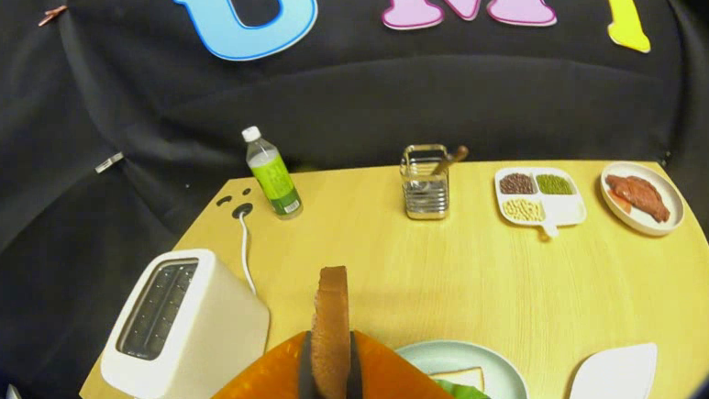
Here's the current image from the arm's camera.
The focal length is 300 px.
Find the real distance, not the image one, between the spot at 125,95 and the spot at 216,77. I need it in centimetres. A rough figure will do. Straight line: 37 cm.
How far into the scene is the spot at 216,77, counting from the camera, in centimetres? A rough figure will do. Roughly 64 cm.
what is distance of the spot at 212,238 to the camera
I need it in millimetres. I'd estimate 614 mm.
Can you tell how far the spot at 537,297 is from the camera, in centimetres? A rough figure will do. Approximately 32 cm.
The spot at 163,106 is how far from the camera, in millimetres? The camera is 713 mm from the spot at 163,106.
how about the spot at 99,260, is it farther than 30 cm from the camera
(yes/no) yes
